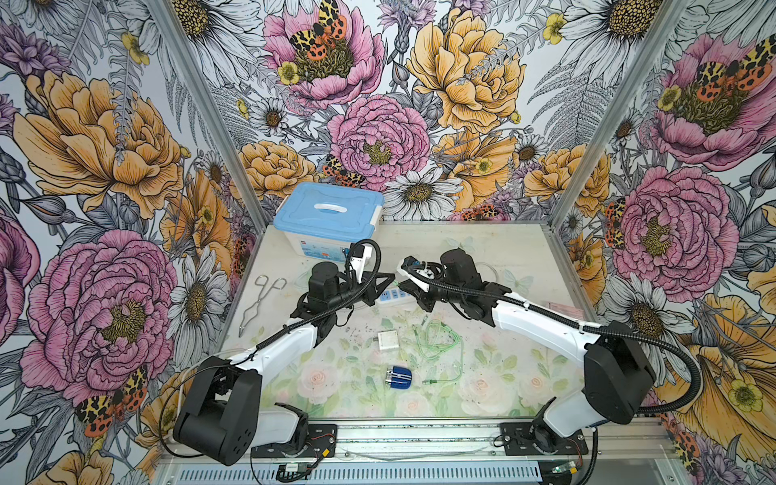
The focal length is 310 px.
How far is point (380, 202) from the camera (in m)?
1.062
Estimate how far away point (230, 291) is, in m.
1.055
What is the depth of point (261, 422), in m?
0.520
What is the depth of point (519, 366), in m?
0.877
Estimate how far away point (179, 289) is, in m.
0.801
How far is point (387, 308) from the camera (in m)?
0.988
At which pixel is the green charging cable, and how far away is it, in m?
(434, 338), 0.928 m
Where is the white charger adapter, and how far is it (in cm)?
(388, 340), 89.1 cm
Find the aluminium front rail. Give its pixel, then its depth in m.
(359, 442), 0.765 m
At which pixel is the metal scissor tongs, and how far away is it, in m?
(262, 280), 1.066 m
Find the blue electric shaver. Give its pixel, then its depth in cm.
(397, 377), 82.3 cm
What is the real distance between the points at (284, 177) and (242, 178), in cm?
13.9
